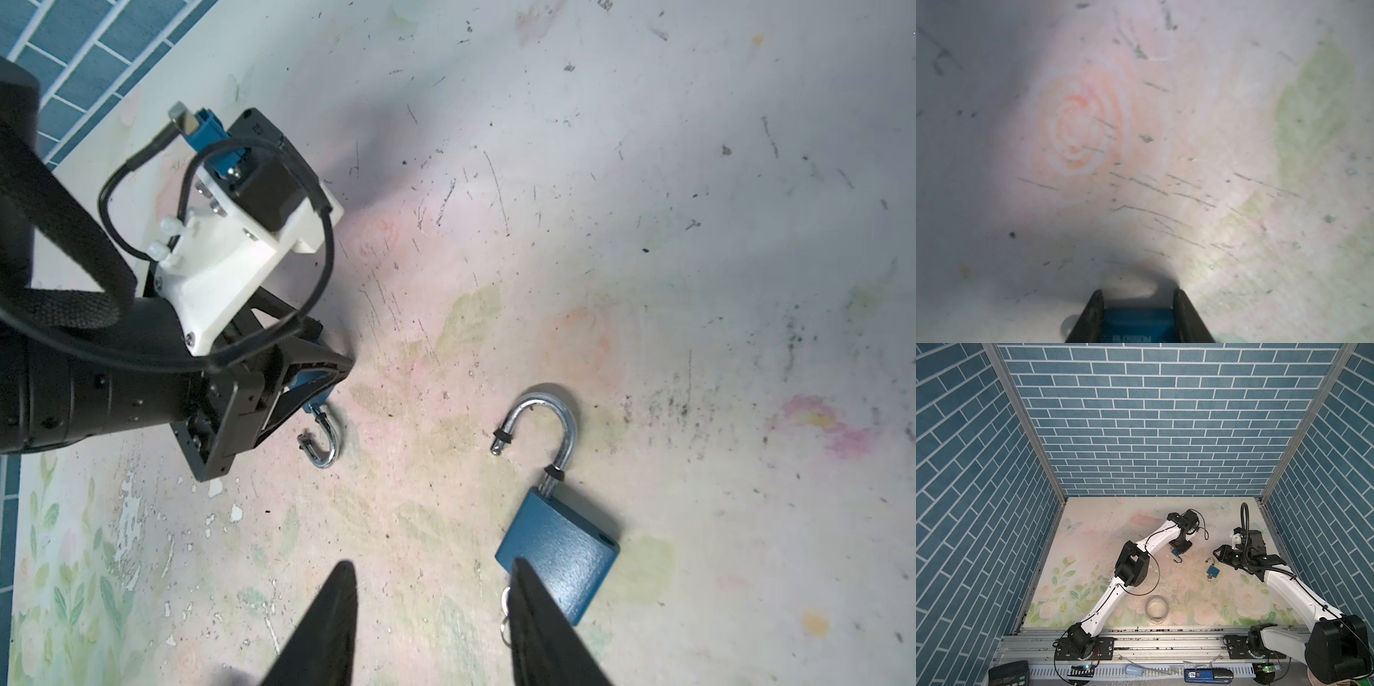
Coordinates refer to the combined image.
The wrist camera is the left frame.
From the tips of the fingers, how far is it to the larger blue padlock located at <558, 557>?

11.0 cm

